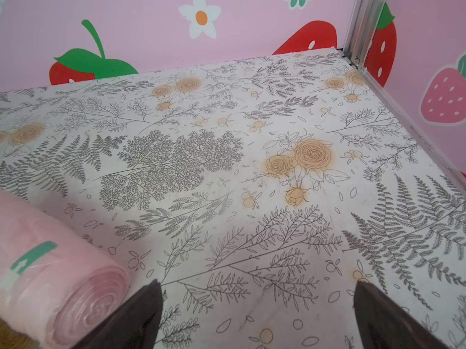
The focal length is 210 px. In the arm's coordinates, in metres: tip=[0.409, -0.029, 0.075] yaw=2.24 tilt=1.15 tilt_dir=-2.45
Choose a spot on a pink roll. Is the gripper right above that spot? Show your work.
Pink roll: at (44, 270)
Where the gripper would land: (262, 320)
Offset right in the image ~ -0.129 m
Offset up in the image ~ 0.018 m
Image right, in the arm's axes = (cos(yaw), sin(yaw)) = (cos(2.24), sin(2.24)) = (-0.620, 0.784)
Image up, in the arm's axes = (-sin(yaw), cos(yaw)) = (-0.784, -0.620)
Move = offset right * image right + offset up * image up = -0.129 * (-0.620, 0.784) + 0.018 * (-0.784, -0.620) = (0.066, -0.112) m
New position = tip + move = (0.409, -0.029) + (0.066, -0.112) = (0.475, -0.141) m
Length of the move = sqrt(0.066**2 + (-0.112)**2) = 0.130 m
Lined up (within 0.02 m)? 0.130 >= 0.02, so no
